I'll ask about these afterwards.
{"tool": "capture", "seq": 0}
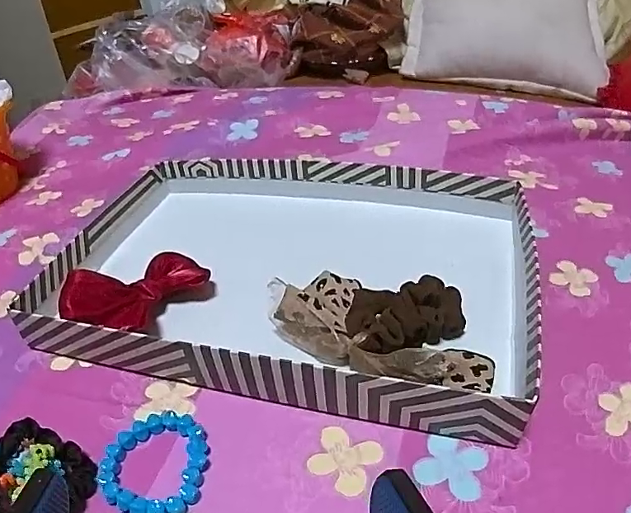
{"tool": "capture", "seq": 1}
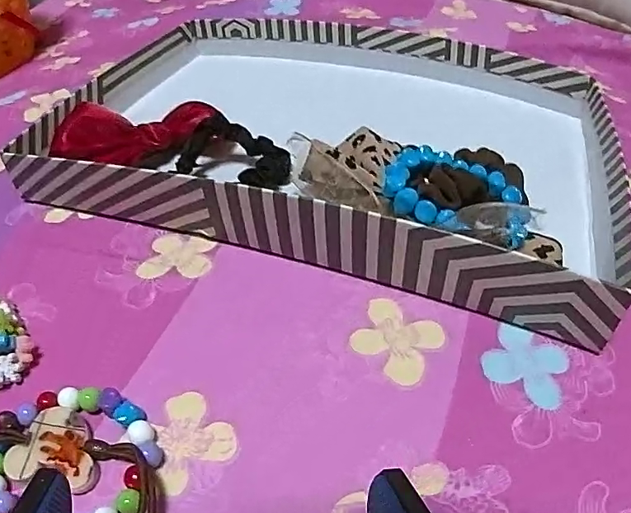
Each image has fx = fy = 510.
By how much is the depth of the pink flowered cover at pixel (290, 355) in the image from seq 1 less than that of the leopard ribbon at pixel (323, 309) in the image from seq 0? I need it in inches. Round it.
4
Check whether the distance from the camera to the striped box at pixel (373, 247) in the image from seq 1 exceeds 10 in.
no
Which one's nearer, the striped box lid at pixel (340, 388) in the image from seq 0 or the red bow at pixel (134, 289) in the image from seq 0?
striped box lid
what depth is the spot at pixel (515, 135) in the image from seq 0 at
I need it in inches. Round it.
21
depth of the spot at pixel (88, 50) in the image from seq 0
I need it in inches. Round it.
41
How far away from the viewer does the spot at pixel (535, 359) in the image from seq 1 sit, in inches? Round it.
7
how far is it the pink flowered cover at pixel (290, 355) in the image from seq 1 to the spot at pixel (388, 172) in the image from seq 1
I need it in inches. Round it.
3
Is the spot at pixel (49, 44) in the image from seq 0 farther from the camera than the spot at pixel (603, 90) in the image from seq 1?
yes
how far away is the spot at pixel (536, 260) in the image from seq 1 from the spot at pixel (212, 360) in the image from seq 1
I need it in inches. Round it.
5
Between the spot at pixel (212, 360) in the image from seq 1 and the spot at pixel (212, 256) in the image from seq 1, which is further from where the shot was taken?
spot at pixel (212, 256) in the image from seq 1
